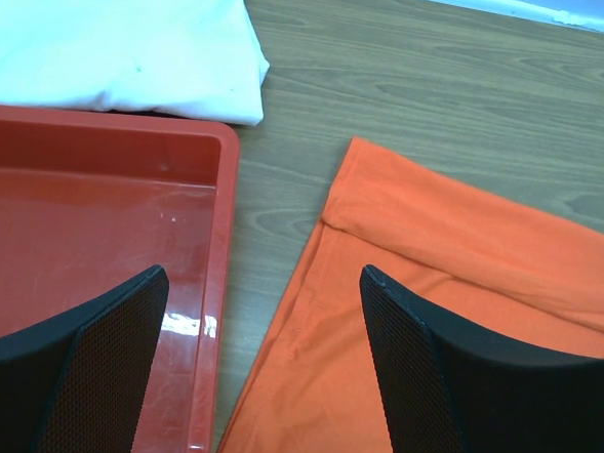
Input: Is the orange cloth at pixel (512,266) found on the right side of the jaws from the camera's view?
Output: yep
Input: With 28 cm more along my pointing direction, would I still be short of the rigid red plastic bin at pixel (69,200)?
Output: nope
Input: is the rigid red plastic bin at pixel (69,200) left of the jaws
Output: yep
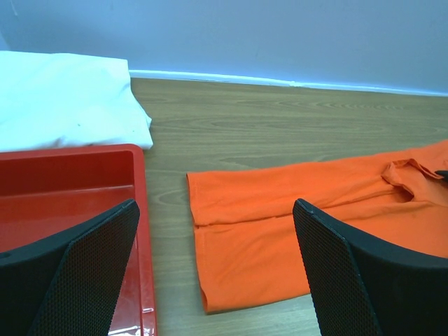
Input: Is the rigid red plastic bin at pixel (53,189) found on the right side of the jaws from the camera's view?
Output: nope
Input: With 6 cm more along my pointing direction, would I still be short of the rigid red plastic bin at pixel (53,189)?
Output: yep
